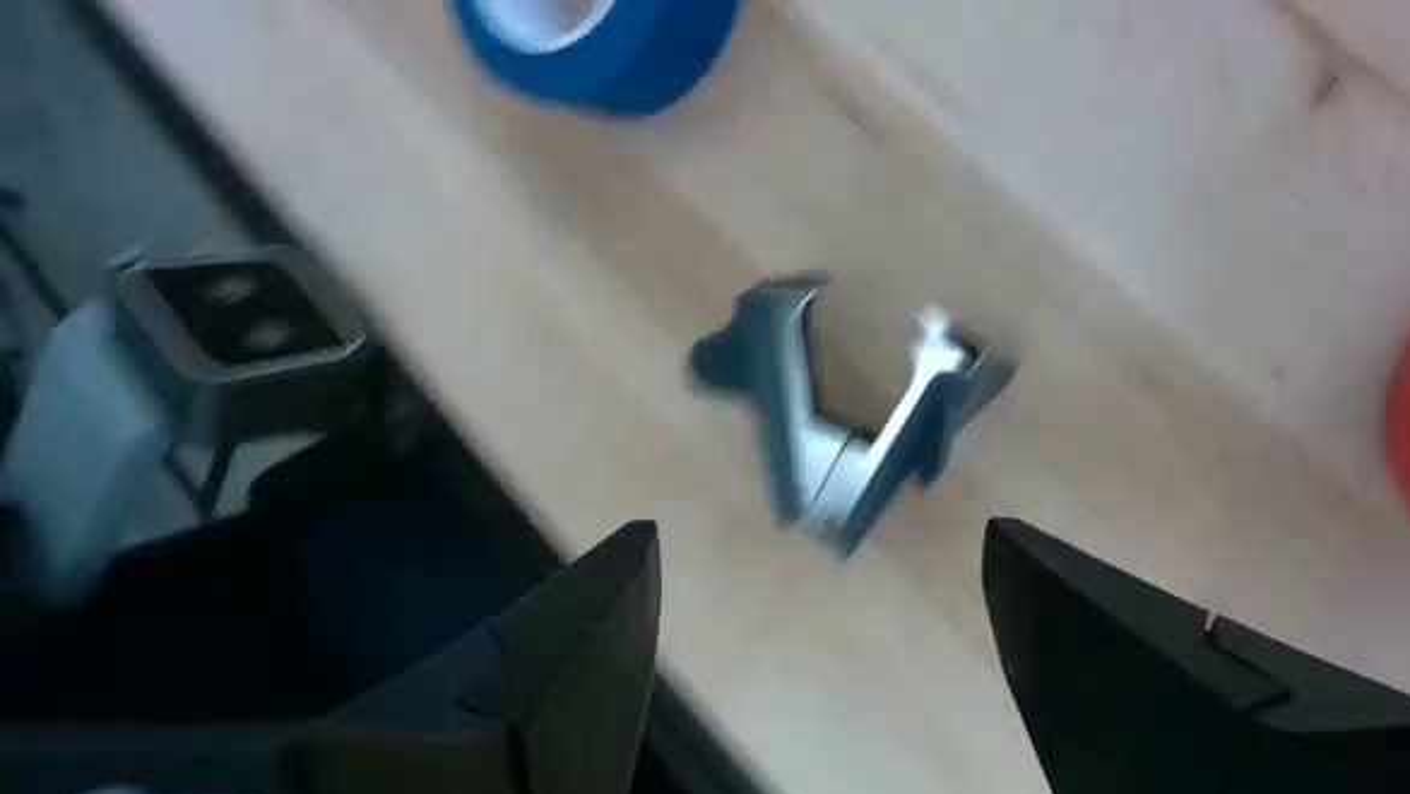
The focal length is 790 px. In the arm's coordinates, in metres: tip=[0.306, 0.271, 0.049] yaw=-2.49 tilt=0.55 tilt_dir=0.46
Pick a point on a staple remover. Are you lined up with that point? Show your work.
Staple remover: pixel (848, 434)
Where the gripper would land: (942, 479)
Gap right in the picture: about -0.017 m
Gap up in the picture: about 0.007 m
Picture right, in the arm's axes = (cos(yaw), sin(yaw)) = (cos(-2.49), sin(-2.49)) = (-0.795, -0.606)
Picture up, in the arm's axes = (-sin(yaw), cos(yaw)) = (0.606, -0.795)
Move = gap right * picture right + gap up * picture up = -0.017 * (-0.795, -0.606) + 0.007 * (0.606, -0.795) = (0.018, 0.005) m
Target = tip + move = (0.306, 0.271) + (0.018, 0.005) = (0.324, 0.276) m
Distance to move = sqrt(0.018^2 + 0.005^2) = 0.019 m
Lined up (within 0.02 m)? 0.019 < 0.02, so yes
